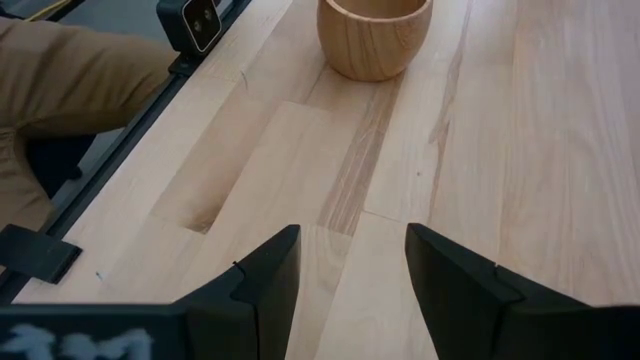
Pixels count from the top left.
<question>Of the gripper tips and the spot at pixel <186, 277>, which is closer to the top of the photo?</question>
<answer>The gripper tips are closer to the top edge than the spot at pixel <186, 277>.</answer>
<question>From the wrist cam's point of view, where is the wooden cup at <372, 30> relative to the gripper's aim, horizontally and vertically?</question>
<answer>Adjust 0.027 m right and 0.077 m up.</answer>
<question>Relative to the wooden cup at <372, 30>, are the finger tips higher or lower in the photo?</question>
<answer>In the photo, the finger tips appear lower than the wooden cup at <372, 30>.</answer>
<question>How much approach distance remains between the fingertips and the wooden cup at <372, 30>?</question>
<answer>Approximately 0.167 m.</answer>
